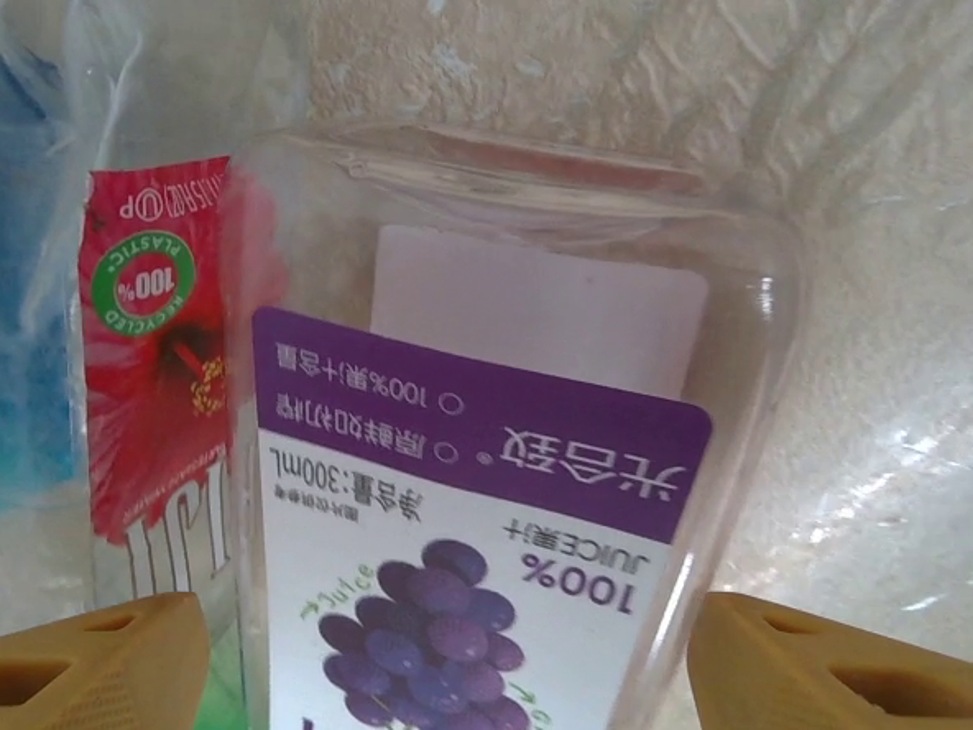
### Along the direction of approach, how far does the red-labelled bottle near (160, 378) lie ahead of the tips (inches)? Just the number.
0.2

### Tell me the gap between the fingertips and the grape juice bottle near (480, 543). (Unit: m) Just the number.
0.022

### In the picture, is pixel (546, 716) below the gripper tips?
yes

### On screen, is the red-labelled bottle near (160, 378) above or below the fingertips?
above

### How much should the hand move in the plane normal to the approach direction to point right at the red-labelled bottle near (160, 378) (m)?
0.037 to the left, then 0.037 up

